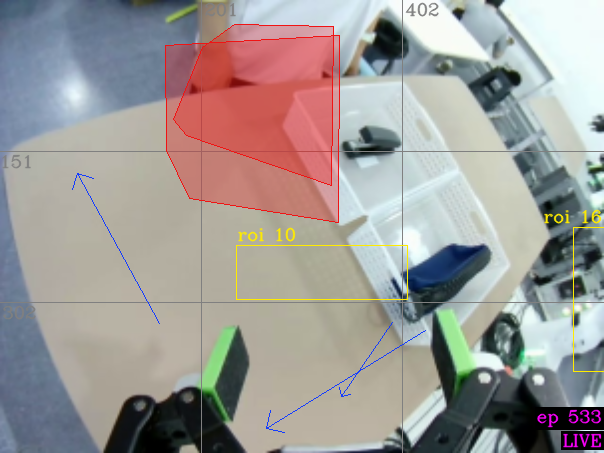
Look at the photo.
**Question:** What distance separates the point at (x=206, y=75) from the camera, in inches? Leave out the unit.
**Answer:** 25.4

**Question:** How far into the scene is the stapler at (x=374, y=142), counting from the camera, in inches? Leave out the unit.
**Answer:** 22.4

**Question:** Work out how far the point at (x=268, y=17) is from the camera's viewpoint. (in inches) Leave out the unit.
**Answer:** 22.0

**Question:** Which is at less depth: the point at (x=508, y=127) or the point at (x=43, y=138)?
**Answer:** point at (x=43, y=138)

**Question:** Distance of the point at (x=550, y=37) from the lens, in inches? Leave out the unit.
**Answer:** 96.6

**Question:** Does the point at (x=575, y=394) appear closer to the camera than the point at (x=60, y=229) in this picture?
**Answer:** No

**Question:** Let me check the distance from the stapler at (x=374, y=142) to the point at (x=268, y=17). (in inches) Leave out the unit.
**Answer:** 12.4

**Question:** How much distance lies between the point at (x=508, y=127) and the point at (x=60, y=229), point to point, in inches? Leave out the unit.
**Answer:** 144.7

